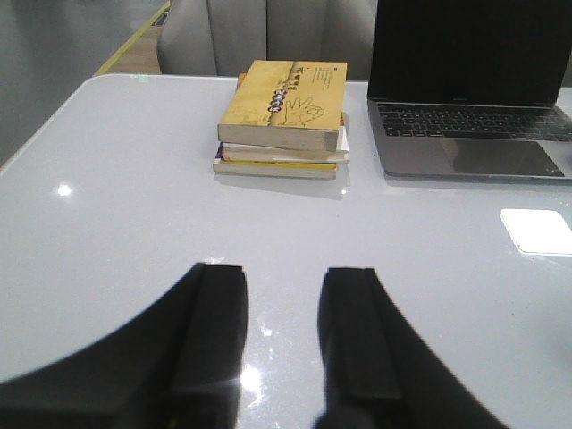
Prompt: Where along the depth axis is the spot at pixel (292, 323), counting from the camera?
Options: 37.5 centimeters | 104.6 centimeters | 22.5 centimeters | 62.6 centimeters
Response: 37.5 centimeters

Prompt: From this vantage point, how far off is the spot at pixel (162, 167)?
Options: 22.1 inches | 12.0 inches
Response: 22.1 inches

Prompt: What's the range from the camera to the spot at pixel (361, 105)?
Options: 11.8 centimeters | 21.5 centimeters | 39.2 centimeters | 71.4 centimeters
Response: 71.4 centimeters

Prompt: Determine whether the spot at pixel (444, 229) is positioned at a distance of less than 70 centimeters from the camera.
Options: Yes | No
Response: Yes

